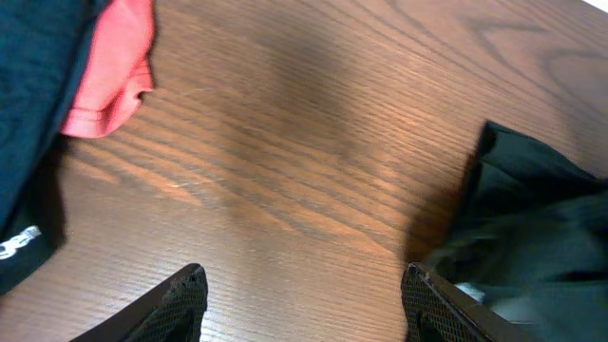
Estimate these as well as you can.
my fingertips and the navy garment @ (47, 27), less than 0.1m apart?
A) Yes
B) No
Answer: B
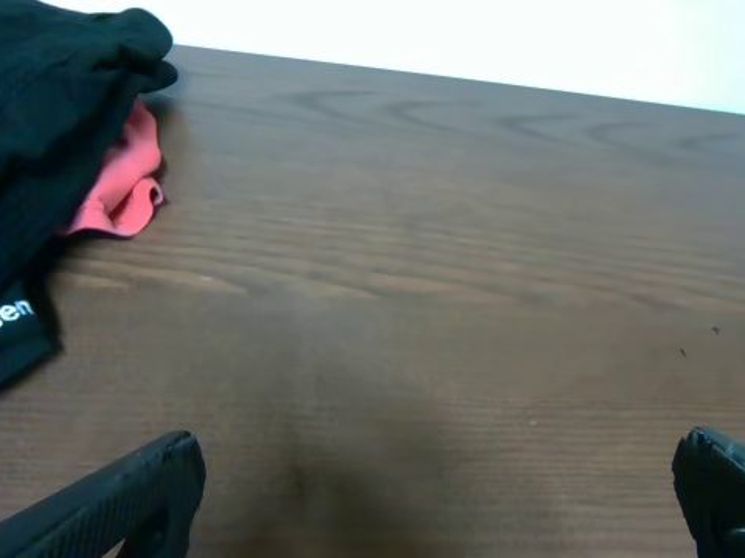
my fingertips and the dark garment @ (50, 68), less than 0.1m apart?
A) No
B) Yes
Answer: A
